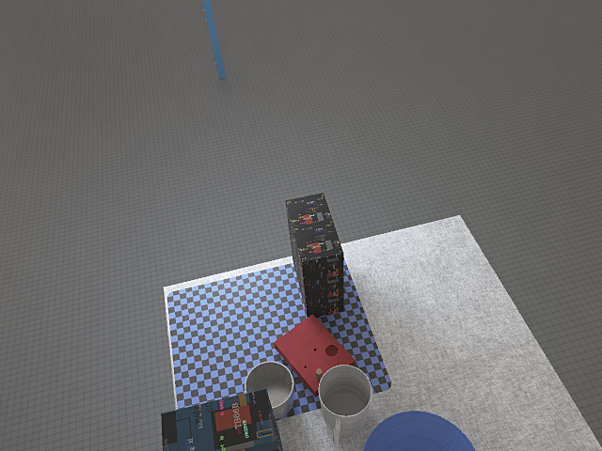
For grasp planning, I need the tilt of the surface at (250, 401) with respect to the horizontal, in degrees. 0 degrees
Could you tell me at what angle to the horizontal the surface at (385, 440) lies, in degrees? 46 degrees
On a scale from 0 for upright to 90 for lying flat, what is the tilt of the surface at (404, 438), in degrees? 45 degrees
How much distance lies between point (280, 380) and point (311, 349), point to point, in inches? 3.2 inches
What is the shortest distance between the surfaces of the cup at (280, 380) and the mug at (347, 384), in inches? 2.0 inches
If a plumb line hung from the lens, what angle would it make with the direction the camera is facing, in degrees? 40 degrees
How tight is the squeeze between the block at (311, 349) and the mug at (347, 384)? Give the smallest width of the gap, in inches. 0.6 inches
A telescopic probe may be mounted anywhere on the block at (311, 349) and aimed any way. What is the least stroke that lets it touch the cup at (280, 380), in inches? 0.9 inches
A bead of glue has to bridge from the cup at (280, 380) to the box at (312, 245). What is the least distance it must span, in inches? 5.4 inches
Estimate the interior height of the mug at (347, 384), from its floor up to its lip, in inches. 4.3 inches
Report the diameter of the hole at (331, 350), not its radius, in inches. 1.0 inches
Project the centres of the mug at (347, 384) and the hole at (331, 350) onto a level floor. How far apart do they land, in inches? 4.5 inches
